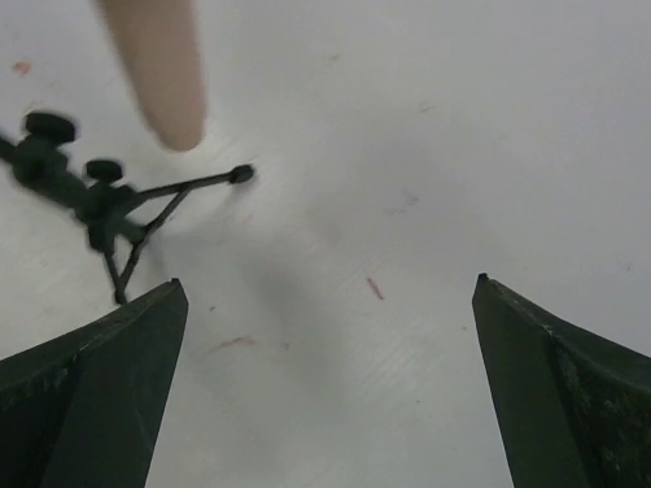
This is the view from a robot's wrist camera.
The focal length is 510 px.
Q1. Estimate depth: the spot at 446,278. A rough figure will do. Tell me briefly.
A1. 384 millimeters.

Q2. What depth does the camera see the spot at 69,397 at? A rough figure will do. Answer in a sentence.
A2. The depth is 90 millimeters.

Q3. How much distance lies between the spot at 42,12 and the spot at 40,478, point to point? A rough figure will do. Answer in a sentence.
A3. They're about 440 millimeters apart.

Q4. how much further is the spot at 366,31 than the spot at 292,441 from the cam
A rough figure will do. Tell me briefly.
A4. 60 millimeters more distance.

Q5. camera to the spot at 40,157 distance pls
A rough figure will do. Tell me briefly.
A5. Somewhere near 219 millimeters.

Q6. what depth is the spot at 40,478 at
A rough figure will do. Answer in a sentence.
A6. The depth is 83 millimeters.

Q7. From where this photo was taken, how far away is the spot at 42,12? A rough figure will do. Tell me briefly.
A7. About 413 millimeters.

